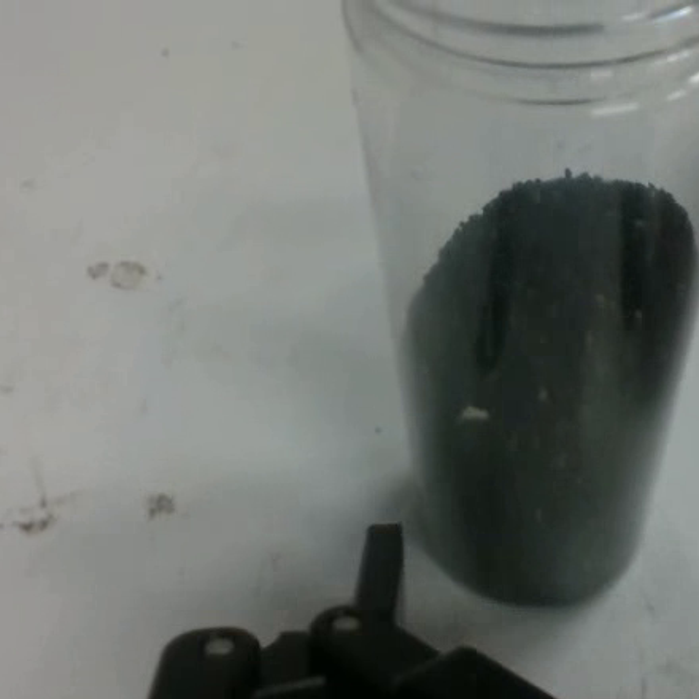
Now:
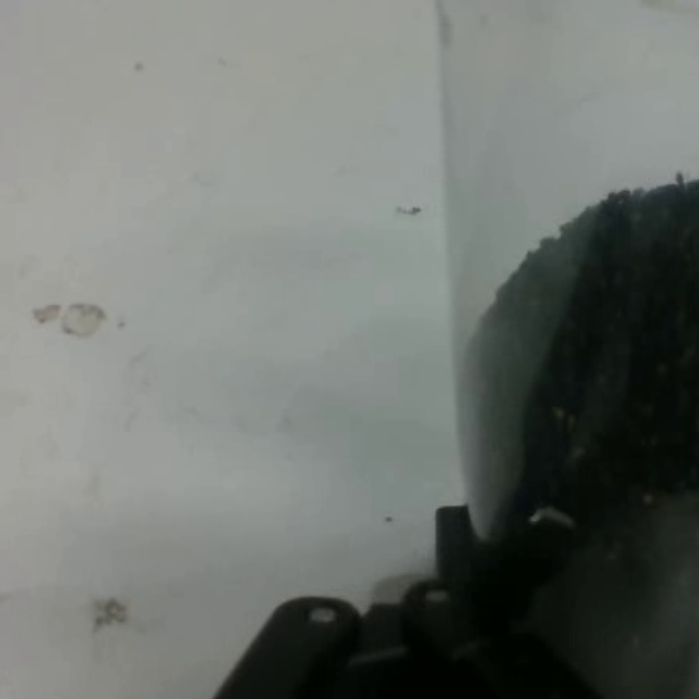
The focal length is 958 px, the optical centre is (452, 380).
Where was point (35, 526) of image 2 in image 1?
[98, 441]
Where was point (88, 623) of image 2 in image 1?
[143, 513]
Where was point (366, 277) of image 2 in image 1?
[360, 235]
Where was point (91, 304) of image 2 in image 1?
[134, 261]
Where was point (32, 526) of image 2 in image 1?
[96, 441]
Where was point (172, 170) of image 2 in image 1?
[196, 145]
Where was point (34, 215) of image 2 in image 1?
[82, 186]
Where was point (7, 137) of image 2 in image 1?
[55, 118]
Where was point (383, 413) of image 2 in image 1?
[374, 349]
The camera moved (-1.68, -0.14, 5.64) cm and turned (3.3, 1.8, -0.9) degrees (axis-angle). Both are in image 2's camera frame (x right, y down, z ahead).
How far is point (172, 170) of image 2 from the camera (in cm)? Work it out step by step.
Same point in image 1: (196, 145)
Lens distortion: small
With the camera's turn undone = (196, 145) rotated by (-3.3, -1.8, 0.9) degrees = (170, 197)
Parallax in y = 197 − 170 = 27 px
Pixels from centre = 197 − 380 = -183 px
Depth = (focal length × move down − pixels from centre × move ahead) / parallax = (958 × (-0.14) − (-183) × 5.64) / 27 = (-134.12 − (-1032.12)) / 27 = 898 / 27 = 33.3 cm
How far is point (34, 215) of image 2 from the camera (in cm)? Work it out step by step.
Same point in image 1: (82, 186)
Lens distortion: small
With the camera's turn undone = (82, 186) rotated by (-3.3, -1.8, 0.9) degrees = (54, 235)
Parallax in x = 54 − 34 = 20 px
Pixels from centre = 54 − 452 = -398 px
Depth = (focal length × move right − pixels from centre × move ahead) / parallax = (958 × (-1.68) − (-398) × 5.64) / 20 = (-1609.44 − (-2244.72)) / 20 = 635.28 / 20 = 31.8 cm
